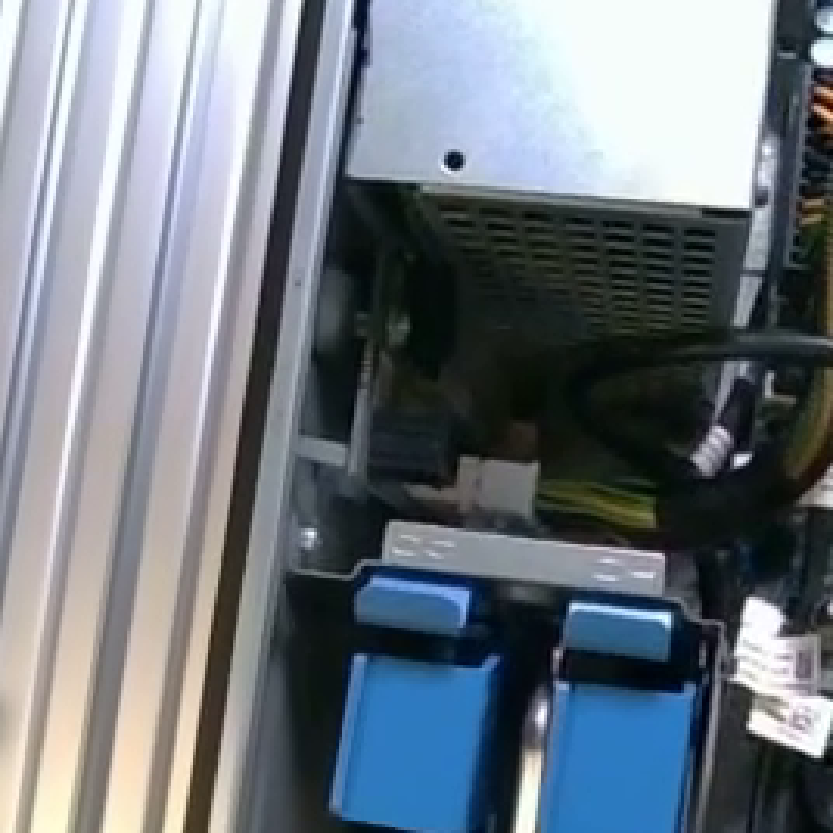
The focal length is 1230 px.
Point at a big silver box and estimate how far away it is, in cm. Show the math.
Position in the image: (573, 4)
Opposite edges: (367, 42), (766, 87)
Apparent span = √((766 - 367)² + (87 - 42)²) = 402 px
True span ≈ 6.2 cm
Distance = focal length × true span / apparent span = 1230 × 6.2 / 402 = 19.0 cm
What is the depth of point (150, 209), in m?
0.374
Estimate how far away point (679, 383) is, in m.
0.297
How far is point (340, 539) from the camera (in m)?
0.210
